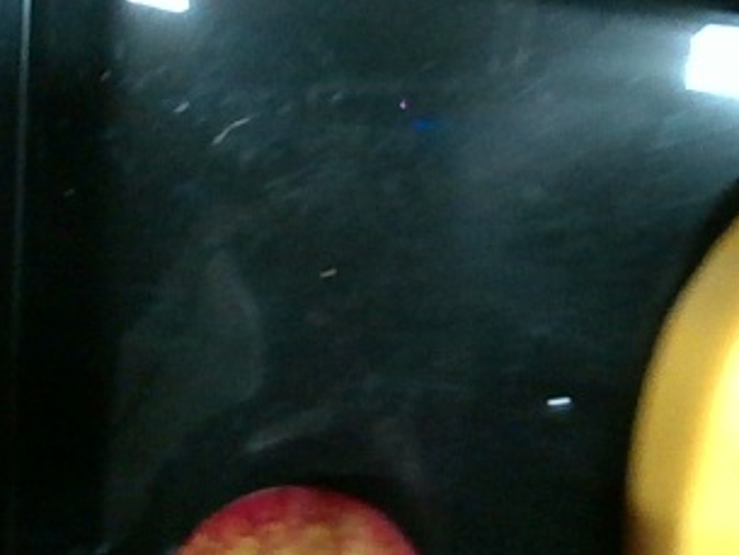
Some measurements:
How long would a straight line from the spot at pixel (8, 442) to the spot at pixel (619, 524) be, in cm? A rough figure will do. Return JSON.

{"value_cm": 17}

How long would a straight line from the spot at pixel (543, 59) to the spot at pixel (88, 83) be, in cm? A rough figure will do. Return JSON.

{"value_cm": 12}

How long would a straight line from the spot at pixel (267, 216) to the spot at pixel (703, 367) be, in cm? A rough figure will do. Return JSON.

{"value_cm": 11}

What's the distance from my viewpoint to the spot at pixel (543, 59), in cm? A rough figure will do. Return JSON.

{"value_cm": 23}

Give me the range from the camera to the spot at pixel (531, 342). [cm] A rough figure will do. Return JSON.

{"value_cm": 25}

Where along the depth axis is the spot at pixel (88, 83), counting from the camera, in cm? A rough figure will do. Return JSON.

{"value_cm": 24}

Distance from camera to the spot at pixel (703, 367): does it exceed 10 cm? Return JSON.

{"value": true}

